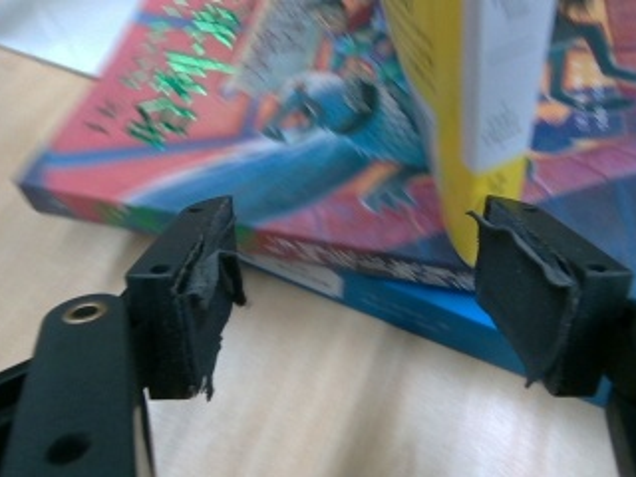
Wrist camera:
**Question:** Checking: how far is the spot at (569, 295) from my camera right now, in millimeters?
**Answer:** 65

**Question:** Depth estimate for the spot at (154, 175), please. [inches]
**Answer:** 5.9

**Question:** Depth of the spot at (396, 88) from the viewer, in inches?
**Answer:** 6.6

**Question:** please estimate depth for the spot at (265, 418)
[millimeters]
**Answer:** 152

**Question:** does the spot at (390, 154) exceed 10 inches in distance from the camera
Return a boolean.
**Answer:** False

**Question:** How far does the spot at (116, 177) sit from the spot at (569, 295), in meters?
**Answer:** 0.140

